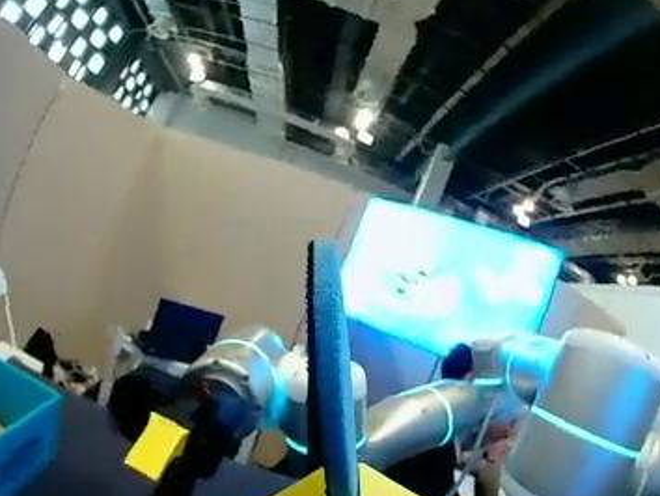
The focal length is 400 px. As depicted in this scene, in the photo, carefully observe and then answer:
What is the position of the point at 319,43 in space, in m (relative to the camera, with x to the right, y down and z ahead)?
(-0.218, -3.579, 6.227)

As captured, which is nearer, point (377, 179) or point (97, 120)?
point (97, 120)

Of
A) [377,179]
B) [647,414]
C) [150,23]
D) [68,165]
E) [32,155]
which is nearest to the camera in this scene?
[647,414]

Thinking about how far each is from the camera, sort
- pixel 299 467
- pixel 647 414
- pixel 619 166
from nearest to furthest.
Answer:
pixel 647 414 < pixel 299 467 < pixel 619 166

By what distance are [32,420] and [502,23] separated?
570.5 cm

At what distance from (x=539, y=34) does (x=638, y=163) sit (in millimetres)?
2742

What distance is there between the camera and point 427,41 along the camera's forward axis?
526.3 cm

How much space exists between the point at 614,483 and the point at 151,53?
9.402 metres

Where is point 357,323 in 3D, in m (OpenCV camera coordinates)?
(0.144, 0.403, 2.085)

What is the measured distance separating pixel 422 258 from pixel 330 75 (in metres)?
6.151

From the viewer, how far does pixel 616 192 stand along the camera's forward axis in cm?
586.5

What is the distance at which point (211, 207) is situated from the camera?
236.2 cm

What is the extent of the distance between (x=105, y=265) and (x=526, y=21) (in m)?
5.252

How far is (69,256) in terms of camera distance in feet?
7.113

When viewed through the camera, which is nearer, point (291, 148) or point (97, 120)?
point (97, 120)

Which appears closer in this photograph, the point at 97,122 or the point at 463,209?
the point at 97,122

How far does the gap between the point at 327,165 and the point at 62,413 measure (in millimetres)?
8304

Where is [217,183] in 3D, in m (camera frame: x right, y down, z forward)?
(-0.701, -0.416, 2.385)

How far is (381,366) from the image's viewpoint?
2.046m

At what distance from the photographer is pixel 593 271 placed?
7507 mm

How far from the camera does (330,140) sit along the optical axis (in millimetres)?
8510

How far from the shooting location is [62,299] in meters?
2.169

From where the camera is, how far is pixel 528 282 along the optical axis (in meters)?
1.511
